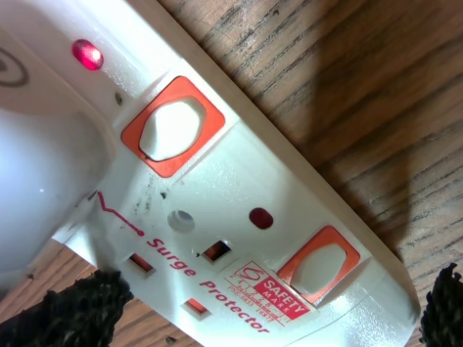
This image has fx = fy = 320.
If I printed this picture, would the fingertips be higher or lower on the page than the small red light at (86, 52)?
lower
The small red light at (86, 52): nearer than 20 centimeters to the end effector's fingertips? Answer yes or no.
yes
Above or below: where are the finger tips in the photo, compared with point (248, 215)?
below
